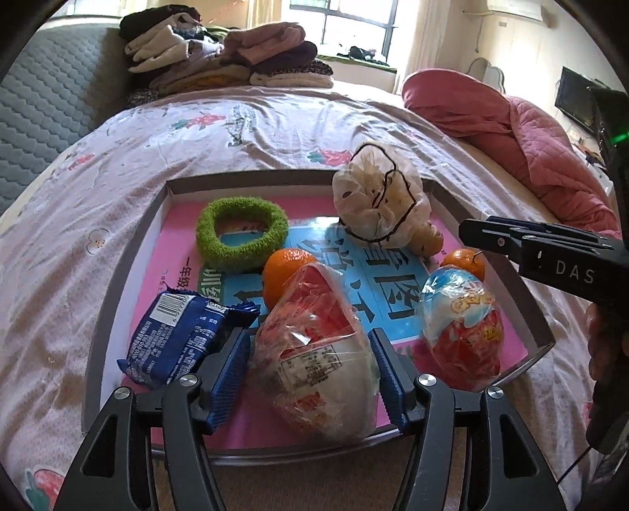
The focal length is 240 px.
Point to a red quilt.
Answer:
[511, 130]

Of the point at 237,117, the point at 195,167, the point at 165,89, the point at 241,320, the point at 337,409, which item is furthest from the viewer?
the point at 165,89

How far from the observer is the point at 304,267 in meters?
0.104

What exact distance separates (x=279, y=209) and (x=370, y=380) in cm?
15.0

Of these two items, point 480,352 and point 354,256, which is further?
point 354,256

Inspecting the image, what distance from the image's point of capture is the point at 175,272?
0.162 m

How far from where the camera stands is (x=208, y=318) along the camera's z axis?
0.110 metres

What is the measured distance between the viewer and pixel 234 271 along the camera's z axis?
16.3cm

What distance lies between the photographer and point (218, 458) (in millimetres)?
84

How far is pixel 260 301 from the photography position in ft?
0.503

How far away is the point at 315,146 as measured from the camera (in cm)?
33.9

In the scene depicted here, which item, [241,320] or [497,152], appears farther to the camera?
[497,152]

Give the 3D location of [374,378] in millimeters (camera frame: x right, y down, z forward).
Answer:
(24, 41, 82)

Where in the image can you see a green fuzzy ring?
[242,232]

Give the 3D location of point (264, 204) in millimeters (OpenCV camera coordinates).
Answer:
(-38, -54, 193)

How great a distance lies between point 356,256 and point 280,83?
3.337 ft

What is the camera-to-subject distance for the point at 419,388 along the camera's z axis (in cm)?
7.1

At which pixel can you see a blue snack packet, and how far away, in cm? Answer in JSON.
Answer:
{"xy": [177, 338], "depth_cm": 10.2}

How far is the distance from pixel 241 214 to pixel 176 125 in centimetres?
36.1

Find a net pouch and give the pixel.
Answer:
[379, 201]

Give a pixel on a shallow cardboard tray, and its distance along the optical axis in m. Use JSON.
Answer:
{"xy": [130, 252], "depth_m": 0.139}

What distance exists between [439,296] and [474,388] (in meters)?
0.058
